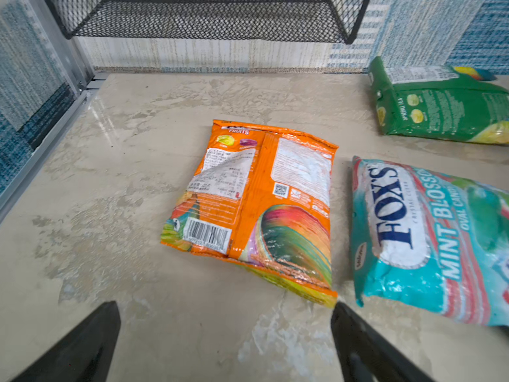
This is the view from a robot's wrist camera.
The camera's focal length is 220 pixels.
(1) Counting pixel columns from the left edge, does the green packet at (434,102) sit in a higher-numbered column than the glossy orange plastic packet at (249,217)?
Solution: Yes
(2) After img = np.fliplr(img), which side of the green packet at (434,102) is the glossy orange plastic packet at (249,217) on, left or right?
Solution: Right
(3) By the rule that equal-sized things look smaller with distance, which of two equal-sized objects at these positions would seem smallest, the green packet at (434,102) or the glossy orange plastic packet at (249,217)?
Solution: The green packet
